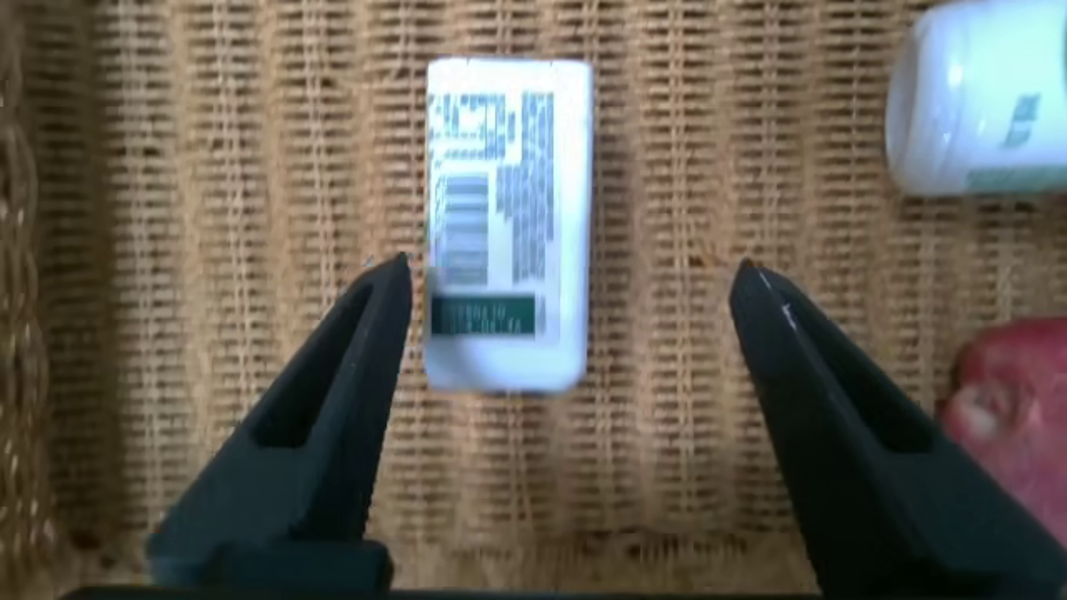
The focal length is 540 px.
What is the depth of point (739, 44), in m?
0.176
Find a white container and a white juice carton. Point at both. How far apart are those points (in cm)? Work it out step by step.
White container: at (984, 92), depth ≈ 13.1 cm
White juice carton: at (507, 217), depth ≈ 13.2 cm
Difference in the image plane ≈ 12.1 cm
Depth difference = 13.2 - 13.1 = 0.1 cm
Distance = √(difference in the image plane² + depth difference²) = √(12.1² + 0.1²) = 12.1 cm
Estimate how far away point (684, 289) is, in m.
0.180
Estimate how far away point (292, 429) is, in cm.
8.4
